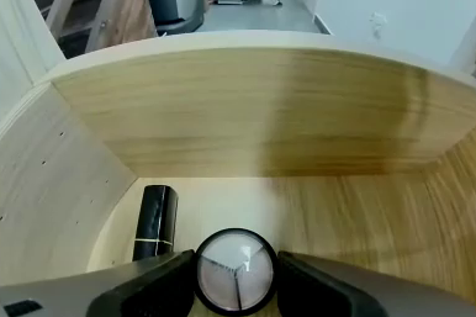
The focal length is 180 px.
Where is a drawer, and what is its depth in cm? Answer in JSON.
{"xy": [287, 116], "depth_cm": 8.8}
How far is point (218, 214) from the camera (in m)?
0.129
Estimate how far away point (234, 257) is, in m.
0.098
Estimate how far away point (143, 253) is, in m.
0.099
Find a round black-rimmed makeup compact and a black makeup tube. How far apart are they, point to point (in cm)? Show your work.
Round black-rimmed makeup compact: pixel (236, 271), depth ~ 9.5 cm
Black makeup tube: pixel (153, 221), depth ~ 10.8 cm
Difference across the image ~ 5.7 cm
Depth difference = 10.8 - 9.5 = 1.3 cm
Straight-line distance = sqrt(difference across the image**2 + depth difference**2) = sqrt(5.7**2 + 1.3**2) = 5.8 cm
